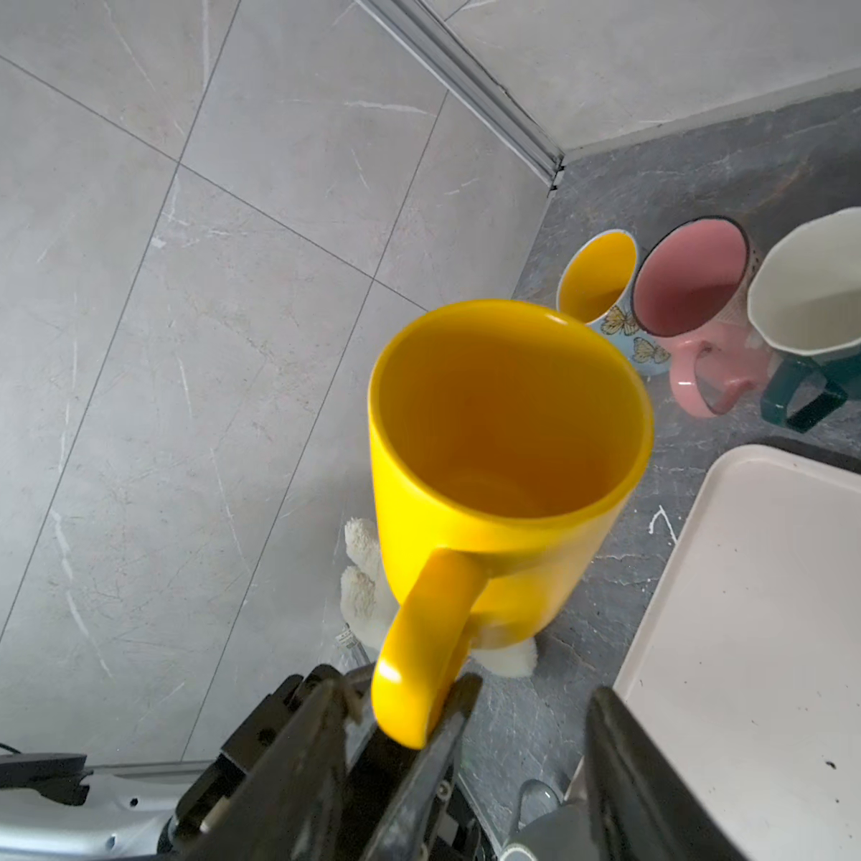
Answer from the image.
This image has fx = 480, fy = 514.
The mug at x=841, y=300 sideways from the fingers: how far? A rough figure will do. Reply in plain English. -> Just about 25 centimeters right.
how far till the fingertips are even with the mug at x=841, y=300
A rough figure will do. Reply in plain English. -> Estimated 25 centimeters.
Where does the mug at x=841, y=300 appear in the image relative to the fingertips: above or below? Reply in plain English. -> In the image, the mug at x=841, y=300 is above the fingertips.
